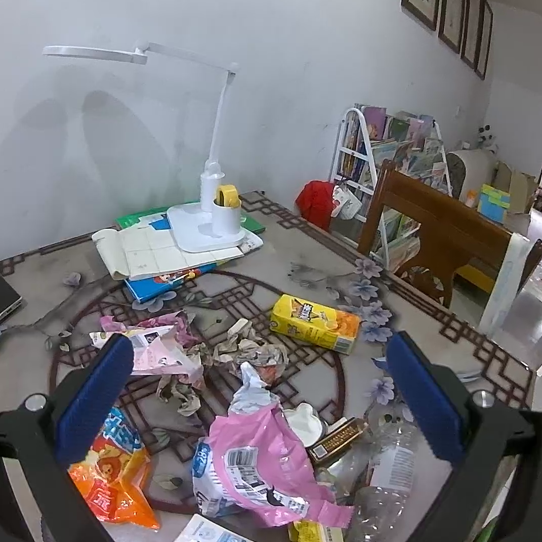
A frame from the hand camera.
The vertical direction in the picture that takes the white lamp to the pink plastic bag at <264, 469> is down.
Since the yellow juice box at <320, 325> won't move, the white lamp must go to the right in the image to meet it.
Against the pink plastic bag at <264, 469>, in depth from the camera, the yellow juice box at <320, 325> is farther.
